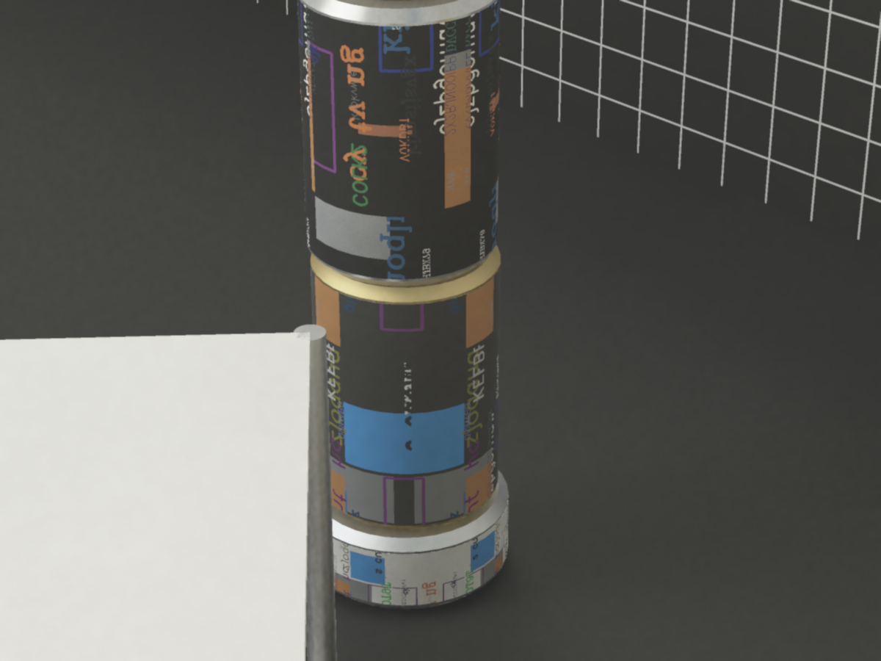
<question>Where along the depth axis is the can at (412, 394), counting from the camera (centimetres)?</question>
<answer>81.9 cm</answer>
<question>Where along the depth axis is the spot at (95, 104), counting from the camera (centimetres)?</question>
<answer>131.9 cm</answer>
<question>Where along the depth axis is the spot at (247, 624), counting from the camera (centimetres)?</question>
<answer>53.4 cm</answer>
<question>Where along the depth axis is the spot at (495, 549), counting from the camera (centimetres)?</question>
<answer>87.4 cm</answer>
